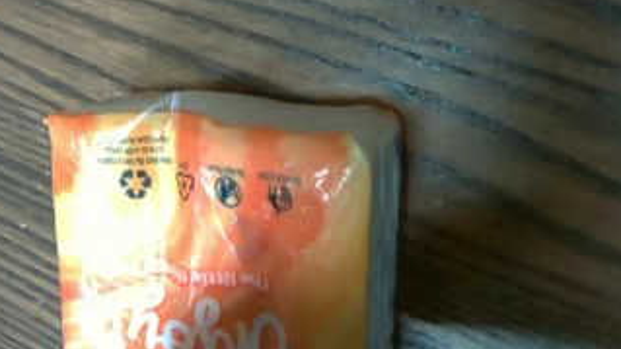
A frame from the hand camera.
Q1. How much distance separates the camera from the surface at 376,155? [inches] Leave out the unit.
A1. 3.5

Q2. The surface at 339,221 — depth? [inches] Leave out the unit.
A2. 3.4

Q3. What is the depth value of the surface at 331,338? [inches] Leave out the unit.
A3. 3.6

Q4. The surface at 219,26 vs the surface at 318,211: is the first one nearer the camera? True or false?
A4. False

Q5. Is the gap between the camera and the surface at 544,172 smaller than 7.3 inches? True or false?
A5. True

Q6. How far off is the surface at 448,182 from whoever took this picture? [inches] Leave out the unit.
A6. 4.1

